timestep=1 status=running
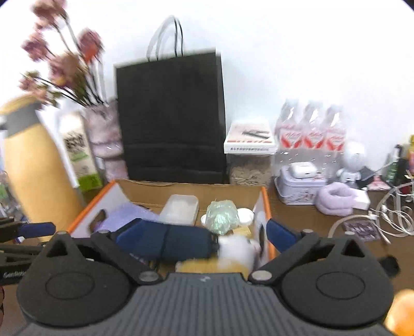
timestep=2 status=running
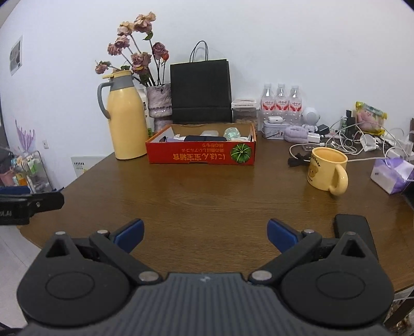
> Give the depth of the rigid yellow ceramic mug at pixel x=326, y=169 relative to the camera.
37.0 cm
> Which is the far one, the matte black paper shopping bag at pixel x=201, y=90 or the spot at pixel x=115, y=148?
the matte black paper shopping bag at pixel x=201, y=90
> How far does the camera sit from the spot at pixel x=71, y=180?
136.5 cm
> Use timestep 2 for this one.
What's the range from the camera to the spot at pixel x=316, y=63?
65.1 cm
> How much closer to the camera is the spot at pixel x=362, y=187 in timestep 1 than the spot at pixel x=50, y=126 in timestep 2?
74.4 cm
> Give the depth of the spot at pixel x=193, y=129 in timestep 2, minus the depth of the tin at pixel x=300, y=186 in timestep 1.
36.4 cm
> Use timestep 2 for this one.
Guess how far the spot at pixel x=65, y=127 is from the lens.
112.8 cm
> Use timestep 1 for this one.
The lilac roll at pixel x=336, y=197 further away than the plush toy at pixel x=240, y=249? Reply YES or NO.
YES
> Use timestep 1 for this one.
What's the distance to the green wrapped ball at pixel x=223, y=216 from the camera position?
31.9 cm
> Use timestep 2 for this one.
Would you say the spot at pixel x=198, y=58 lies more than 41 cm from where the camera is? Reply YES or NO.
YES
